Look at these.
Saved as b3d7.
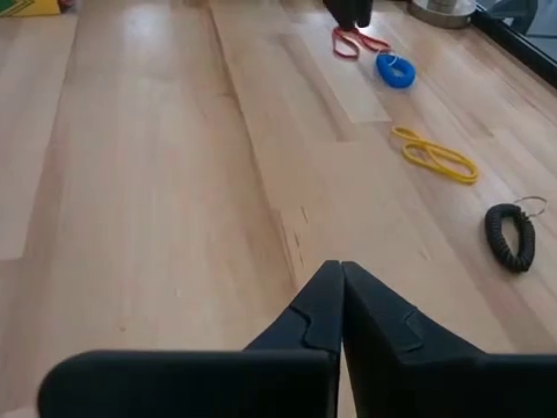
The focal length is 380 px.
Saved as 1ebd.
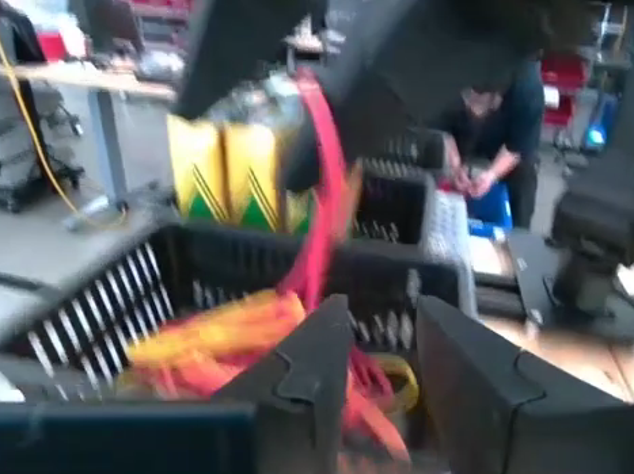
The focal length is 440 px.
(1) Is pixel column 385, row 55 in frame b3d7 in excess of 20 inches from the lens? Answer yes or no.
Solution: No.
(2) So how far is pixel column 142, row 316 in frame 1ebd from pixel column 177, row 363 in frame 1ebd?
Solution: 2.1 inches.
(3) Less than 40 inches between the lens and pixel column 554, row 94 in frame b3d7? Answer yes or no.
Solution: Yes.
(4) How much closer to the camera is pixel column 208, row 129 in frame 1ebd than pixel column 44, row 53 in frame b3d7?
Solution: 4.9 inches.
